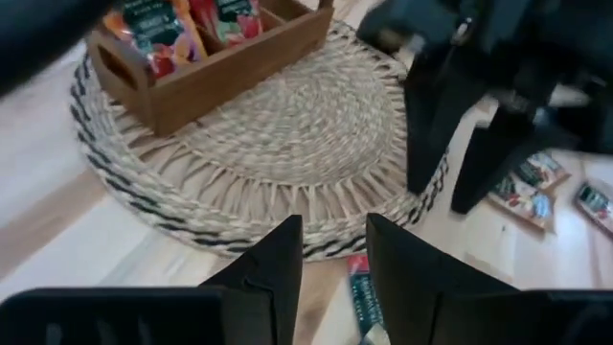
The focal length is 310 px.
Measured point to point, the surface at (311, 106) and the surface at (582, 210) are 31.6 centimeters apart.
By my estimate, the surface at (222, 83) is 27.2 centimeters from the camera.
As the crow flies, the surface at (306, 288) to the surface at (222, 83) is 18.5 centimeters.
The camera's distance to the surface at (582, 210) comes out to 33.5 centimeters.
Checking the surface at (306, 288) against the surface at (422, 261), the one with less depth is the surface at (422, 261).
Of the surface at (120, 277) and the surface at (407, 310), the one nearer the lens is the surface at (407, 310).
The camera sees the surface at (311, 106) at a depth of 32.0 centimeters.
